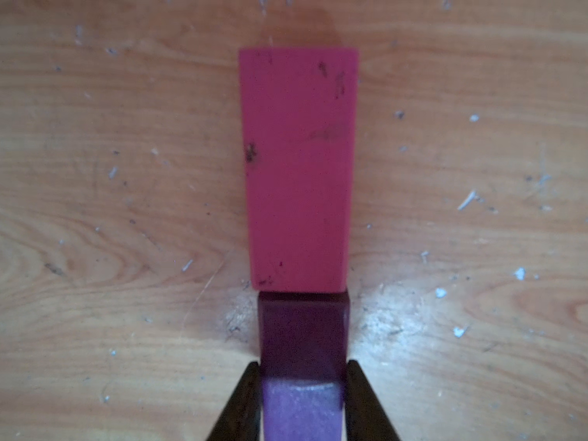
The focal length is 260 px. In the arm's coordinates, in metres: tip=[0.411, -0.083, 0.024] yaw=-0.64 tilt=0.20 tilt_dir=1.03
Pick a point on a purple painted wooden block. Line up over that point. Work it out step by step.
Purple painted wooden block: at (302, 413)
Where the gripper would land: (303, 373)
Gap right in the image ≈ 0.000 m
Gap up in the image ≈ -0.009 m
Image right, in the arm's axes = (cos(yaw), sin(yaw)) = (cos(-0.64), sin(-0.64)) = (0.802, -0.597)
Image up, in the arm's axes = (-sin(yaw), cos(yaw)) = (0.597, 0.802)
Move = gap right × image right + gap up × image up = 0.000 × (0.802, -0.597) + (-0.009) × (0.597, 0.802) = (-0.005, -0.007) m
Target = tip + move = (0.411, -0.083) + (-0.005, -0.007) = (0.406, -0.090) m
Length of the move = √((-0.005)² + (-0.007)²) = 0.009 m
Already lined up (within 0.02 m)? 0.009 < 0.02, so yes
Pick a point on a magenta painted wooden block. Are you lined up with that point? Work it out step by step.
Magenta painted wooden block: at (299, 170)
Where the gripper would land: (303, 373)
Gap right in the image ≈ -0.001 m
Gap up in the image ≈ 0.068 m
Image right, in the arm's axes = (cos(yaw), sin(yaw)) = (cos(-0.64), sin(-0.64)) = (0.802, -0.597)
Image up, in the arm's axes = (-sin(yaw), cos(yaw)) = (0.597, 0.802)
Move = gap right × image right + gap up × image up = -0.001 × (0.802, -0.597) + 0.068 × (0.597, 0.802) = (0.040, 0.055) m
Target = tip + move = (0.411, -0.083) + (0.040, 0.055) = (0.451, -0.028) m
Length of the move = √(0.040² + 0.055²) = 0.068 m
Lined up (within 0.02 m)? 0.068 ≥ 0.02, so no
